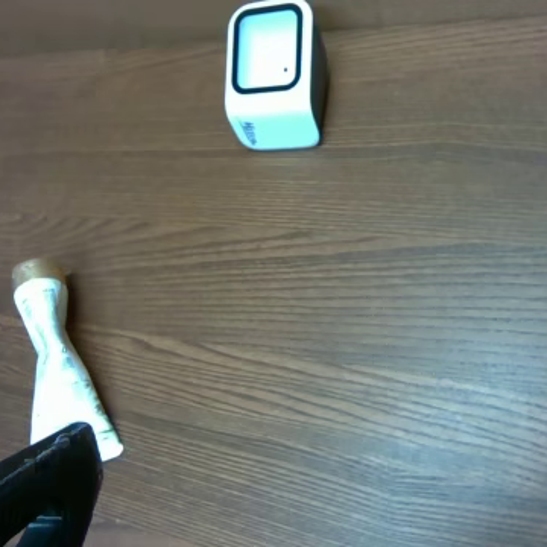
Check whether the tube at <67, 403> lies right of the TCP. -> No
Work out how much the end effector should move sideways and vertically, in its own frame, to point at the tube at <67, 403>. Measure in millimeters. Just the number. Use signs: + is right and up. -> (-240, -217)
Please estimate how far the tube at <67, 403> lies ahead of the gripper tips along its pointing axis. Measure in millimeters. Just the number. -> 275
